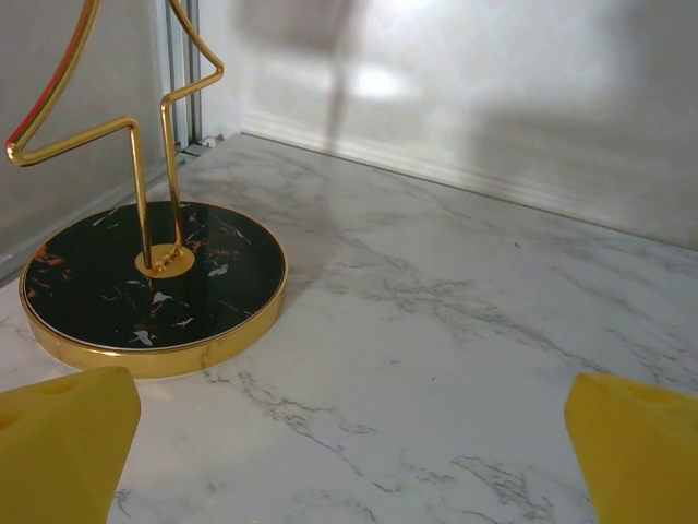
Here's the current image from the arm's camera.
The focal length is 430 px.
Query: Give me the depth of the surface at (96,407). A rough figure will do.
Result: 8cm.
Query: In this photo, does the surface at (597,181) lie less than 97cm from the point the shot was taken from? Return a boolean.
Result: True
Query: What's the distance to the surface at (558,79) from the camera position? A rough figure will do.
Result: 41cm.
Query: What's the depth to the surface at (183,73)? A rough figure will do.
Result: 47cm.
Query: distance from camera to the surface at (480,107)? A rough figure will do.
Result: 44cm.
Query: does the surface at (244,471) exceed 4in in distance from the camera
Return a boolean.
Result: True
